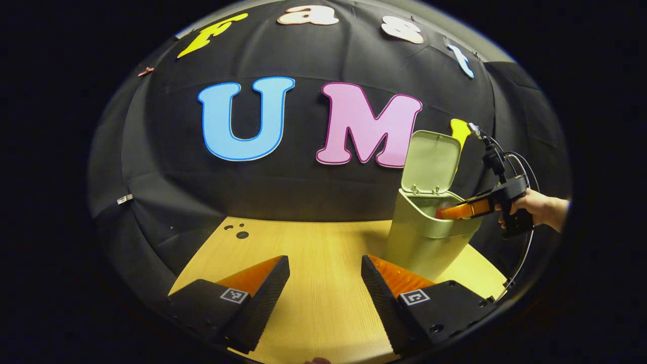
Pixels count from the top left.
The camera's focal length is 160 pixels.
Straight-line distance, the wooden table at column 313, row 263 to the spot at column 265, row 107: 21.6 in.
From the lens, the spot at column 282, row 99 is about 15.2 in away.
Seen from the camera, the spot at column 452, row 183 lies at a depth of 24.0 in.
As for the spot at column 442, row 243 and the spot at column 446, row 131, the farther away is the spot at column 446, row 131.
